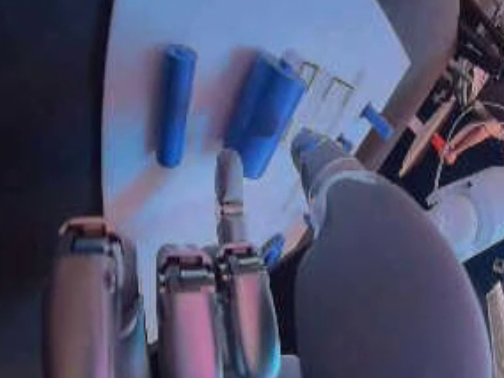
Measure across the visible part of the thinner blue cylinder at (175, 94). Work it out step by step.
Physical size: about 5.1 cm
Opposite edges: (165, 167), (182, 46)
Apparent size = sqrt((182 - 165)^2 + (167 - 46)^2) = 122 px
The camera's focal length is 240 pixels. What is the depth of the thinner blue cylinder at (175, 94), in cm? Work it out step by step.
Distance = focal length * physical size / apparent size = 240 * 5.1 / 122 = 10.0 cm
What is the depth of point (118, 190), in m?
0.119
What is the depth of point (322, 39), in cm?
15.6
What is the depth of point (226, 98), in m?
0.136
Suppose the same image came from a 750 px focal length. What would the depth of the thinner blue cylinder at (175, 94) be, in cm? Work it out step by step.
Distance = focal length * physical size / apparent size = 750 * 5.1 / 122 = 31.4 cm
